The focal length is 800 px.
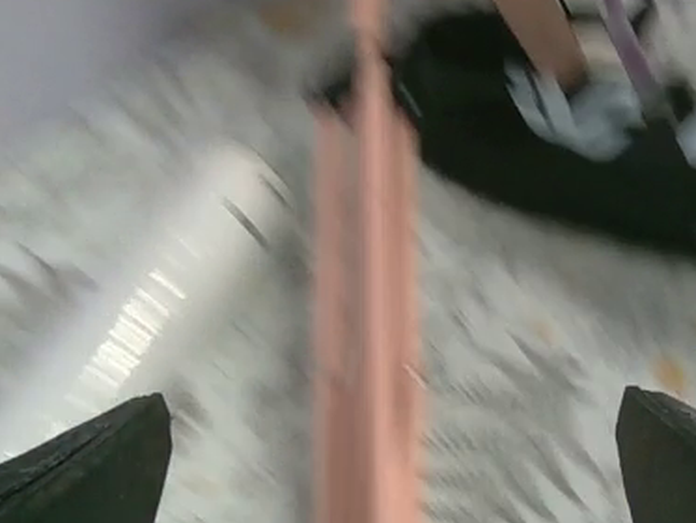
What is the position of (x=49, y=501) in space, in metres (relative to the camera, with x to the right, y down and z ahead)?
(-0.036, 0.029, 0.097)

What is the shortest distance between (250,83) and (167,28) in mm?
88

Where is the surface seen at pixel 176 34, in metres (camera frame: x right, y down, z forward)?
(-0.131, -0.174, 0.640)

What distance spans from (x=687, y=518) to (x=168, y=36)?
596 mm

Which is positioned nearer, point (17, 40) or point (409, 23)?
point (17, 40)

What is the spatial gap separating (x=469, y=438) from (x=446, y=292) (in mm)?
98

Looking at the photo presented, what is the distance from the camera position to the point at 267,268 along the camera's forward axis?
19.83 inches

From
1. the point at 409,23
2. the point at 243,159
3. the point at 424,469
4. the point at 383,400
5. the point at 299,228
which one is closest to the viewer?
the point at 383,400

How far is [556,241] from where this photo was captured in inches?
20.62

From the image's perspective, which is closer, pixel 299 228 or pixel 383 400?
pixel 383 400

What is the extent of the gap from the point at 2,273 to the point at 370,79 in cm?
25.4

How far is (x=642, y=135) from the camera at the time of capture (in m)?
0.566

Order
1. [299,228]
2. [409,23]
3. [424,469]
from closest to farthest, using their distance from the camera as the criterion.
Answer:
[424,469] → [299,228] → [409,23]

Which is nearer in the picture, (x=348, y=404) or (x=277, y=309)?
(x=348, y=404)

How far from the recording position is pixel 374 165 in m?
0.397

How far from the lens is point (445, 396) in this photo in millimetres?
451

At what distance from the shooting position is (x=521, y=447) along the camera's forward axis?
433 mm

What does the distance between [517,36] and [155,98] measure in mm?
260

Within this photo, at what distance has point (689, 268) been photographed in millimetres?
514

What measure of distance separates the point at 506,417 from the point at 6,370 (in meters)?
0.280

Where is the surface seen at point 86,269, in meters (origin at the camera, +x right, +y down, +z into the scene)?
(-0.157, 0.006, 0.499)

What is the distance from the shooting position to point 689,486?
0.108 m

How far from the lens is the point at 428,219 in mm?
532
